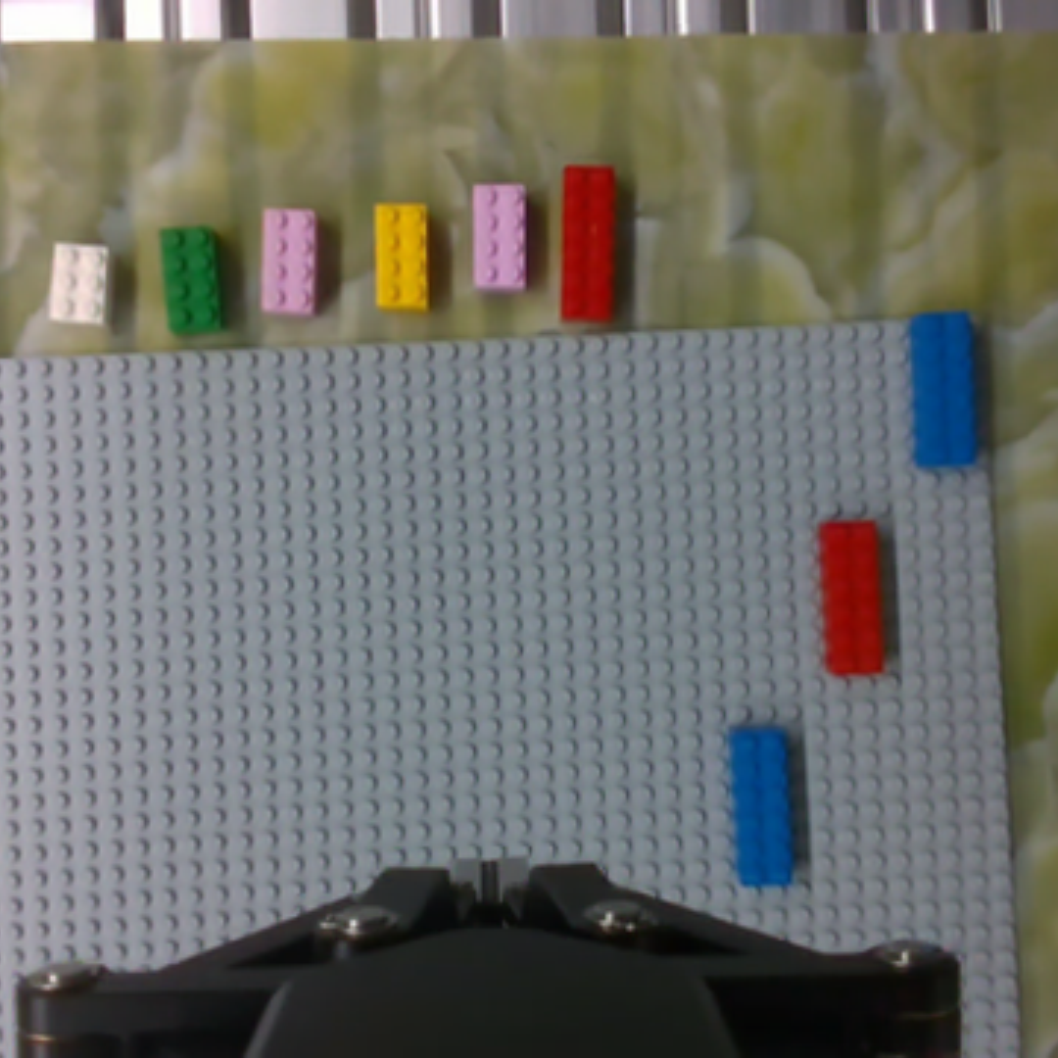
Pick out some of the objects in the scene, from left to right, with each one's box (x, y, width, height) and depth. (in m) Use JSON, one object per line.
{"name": "white lego brick", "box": [50, 244, 62, 82], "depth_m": 0.409}
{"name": "green lego brick", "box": [162, 226, 61, 109], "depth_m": 0.408}
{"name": "pink lego brick", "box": [262, 209, 55, 105], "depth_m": 0.410}
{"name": "yellow lego brick", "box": [376, 203, 53, 109], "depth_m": 0.411}
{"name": "pink lego brick", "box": [473, 185, 56, 106], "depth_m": 0.412}
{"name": "red lego brick", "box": [561, 165, 56, 158], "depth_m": 0.413}
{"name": "blue lego brick", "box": [729, 729, 65, 159], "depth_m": 0.406}
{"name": "red lego brick", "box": [820, 520, 65, 156], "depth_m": 0.407}
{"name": "blue lego brick", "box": [911, 312, 68, 155], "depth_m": 0.411}

